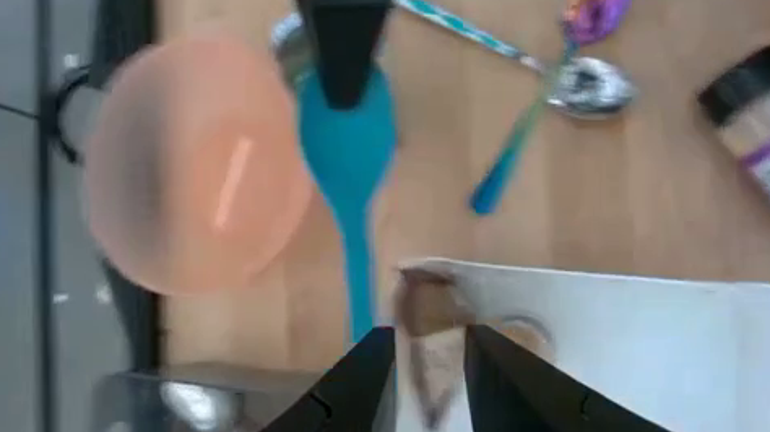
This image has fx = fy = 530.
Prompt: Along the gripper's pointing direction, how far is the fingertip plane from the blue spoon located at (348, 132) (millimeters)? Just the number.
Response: 94

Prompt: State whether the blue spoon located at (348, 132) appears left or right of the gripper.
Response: left

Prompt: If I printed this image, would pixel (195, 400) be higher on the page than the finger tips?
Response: no

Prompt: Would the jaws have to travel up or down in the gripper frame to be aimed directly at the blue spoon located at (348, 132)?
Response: up

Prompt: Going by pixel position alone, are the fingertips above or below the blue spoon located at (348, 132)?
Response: below

